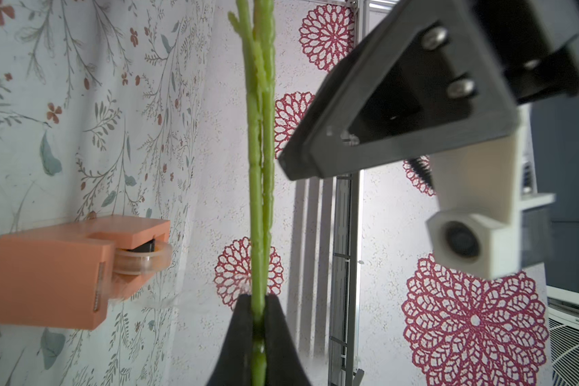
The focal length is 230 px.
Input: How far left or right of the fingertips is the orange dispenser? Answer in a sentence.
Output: With respect to the gripper tips, the lateral displacement of the orange dispenser is 11.2cm left.
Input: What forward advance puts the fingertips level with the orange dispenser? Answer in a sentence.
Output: Ignoring sideways offset, the orange dispenser is ahead of the fingertips along the gripper's pointing direction by 2.4cm.
